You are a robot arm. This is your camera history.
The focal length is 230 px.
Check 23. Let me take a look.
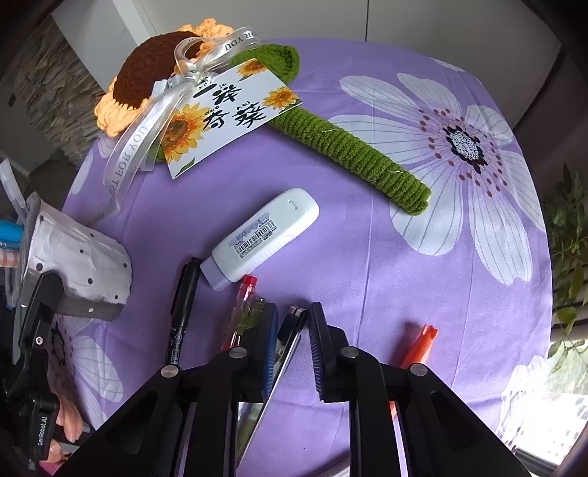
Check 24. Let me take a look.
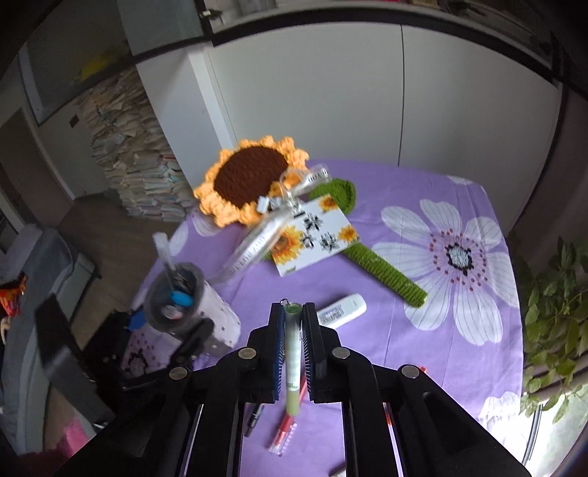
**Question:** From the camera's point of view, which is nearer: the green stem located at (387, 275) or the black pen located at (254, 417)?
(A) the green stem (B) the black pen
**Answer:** (B)

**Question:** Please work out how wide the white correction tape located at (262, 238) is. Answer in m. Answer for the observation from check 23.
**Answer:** 0.025 m

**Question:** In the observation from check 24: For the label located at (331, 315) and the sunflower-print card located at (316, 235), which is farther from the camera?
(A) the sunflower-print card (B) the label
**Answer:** (A)

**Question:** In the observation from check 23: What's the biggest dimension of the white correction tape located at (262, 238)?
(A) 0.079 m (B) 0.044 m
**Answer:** (A)

